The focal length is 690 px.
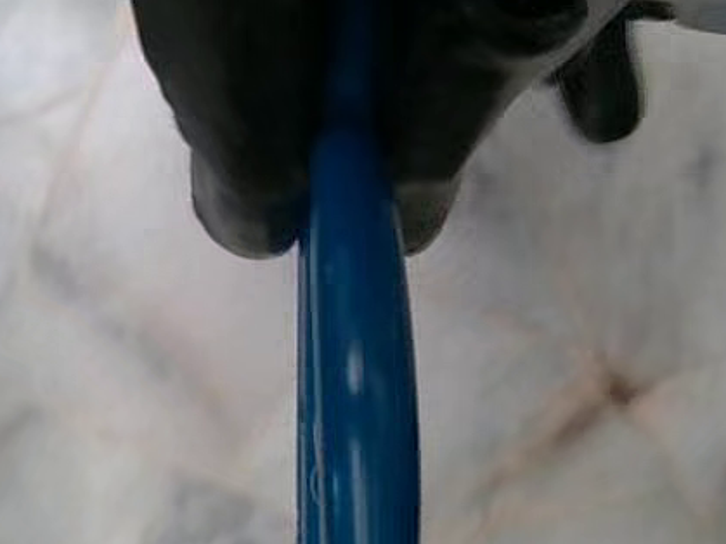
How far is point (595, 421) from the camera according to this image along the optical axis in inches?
25.28

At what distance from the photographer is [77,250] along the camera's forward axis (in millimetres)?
600

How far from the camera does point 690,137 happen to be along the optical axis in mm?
643

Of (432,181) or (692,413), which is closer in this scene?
(432,181)

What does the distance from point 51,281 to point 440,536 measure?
42.2 centimetres

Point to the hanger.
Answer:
[354,362]

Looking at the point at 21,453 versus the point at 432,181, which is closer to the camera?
the point at 432,181

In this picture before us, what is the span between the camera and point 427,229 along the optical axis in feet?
0.293

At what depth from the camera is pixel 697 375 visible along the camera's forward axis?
64.9cm

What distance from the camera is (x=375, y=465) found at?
0.201 feet

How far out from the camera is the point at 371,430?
61mm

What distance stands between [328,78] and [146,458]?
0.607 m

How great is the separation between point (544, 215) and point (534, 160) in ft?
0.169

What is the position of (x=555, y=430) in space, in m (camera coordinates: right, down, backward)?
(0.174, 0.144, -0.639)

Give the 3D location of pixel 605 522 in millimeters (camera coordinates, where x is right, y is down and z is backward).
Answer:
(221, 229, -645)

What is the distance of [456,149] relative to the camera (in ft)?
0.243

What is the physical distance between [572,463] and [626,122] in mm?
308

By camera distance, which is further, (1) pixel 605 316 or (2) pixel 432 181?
(1) pixel 605 316
